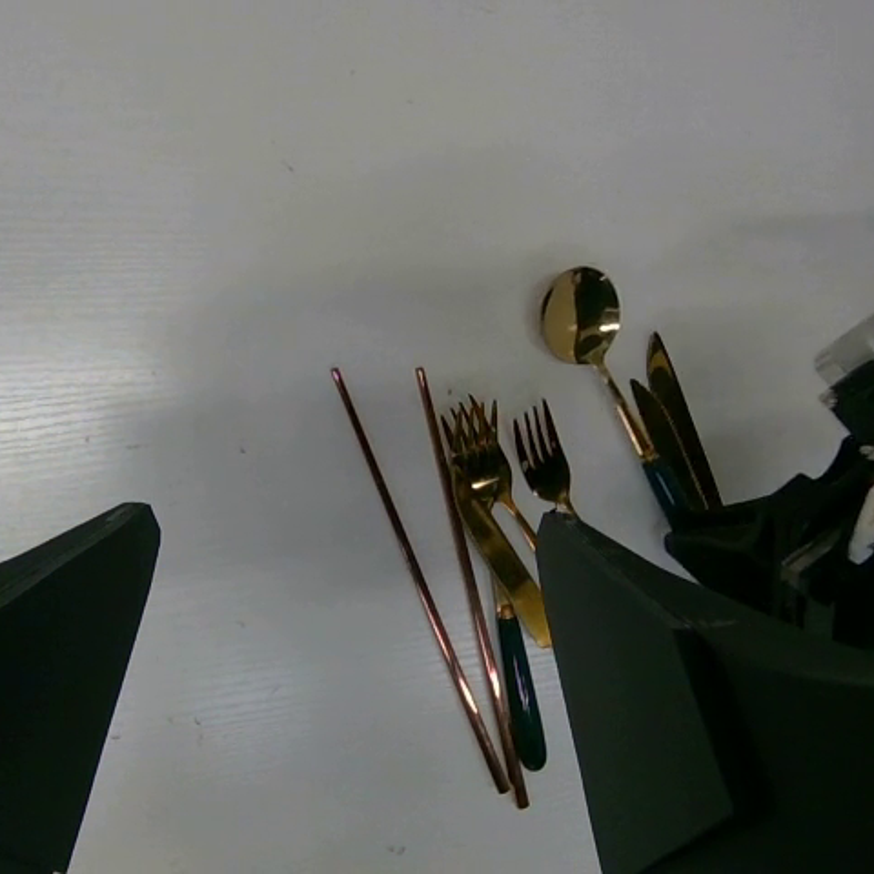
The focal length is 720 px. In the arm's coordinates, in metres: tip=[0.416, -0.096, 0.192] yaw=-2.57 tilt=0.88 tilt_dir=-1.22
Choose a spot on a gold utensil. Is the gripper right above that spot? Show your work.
Gold utensil: pixel (355, 423)
Going straight down, the gripper lands at: (258, 470)
Error right in the picture ≈ 0.044 m
Error up in the picture ≈ 0.020 m
Picture right, in the arm's axes = (cos(yaw), sin(yaw)) = (cos(-2.57), sin(-2.57)) = (-0.841, -0.541)
Picture up, in the arm's axes = (-sin(yaw), cos(yaw)) = (0.541, -0.841)
Move = error right × picture right + error up × picture up = 0.044 × (-0.841, -0.541) + 0.020 × (0.541, -0.841) = (-0.026, -0.041) m
Target = tip + move = (0.416, -0.096) + (-0.026, -0.041) = (0.390, -0.137) m
Length of the move = √((-0.026)² + (-0.041)²) = 0.049 m
Lined up (within 0.02 m)? 0.049 ≥ 0.02, so no
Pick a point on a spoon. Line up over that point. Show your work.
Spoon: pixel (581, 304)
Going straight down, the gripper lands at: (258, 470)
Error right in the picture ≈ 0.148 m
Error up in the picture ≈ 0.077 m
Picture right, in the arm's axes = (cos(yaw), sin(yaw)) = (cos(-2.57), sin(-2.57)) = (-0.841, -0.541)
Picture up, in the arm's axes = (-sin(yaw), cos(yaw)) = (0.541, -0.841)
Move = error right × picture right + error up × picture up = 0.148 × (-0.841, -0.541) + 0.077 × (0.541, -0.841) = (-0.083, -0.145) m
Target = tip + move = (0.416, -0.096) + (-0.083, -0.145) = (0.333, -0.241) m
Length of the move = √((-0.083)² + (-0.145)²) = 0.167 m
Already lined up (within 0.02 m)? 0.167 ≥ 0.02, so no
